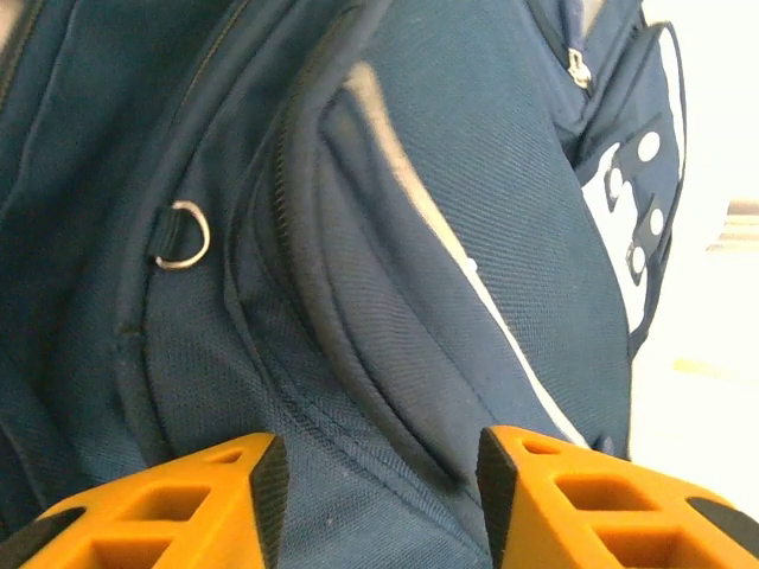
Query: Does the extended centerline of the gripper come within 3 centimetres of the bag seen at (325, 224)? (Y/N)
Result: N.
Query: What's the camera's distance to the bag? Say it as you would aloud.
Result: Nine centimetres.
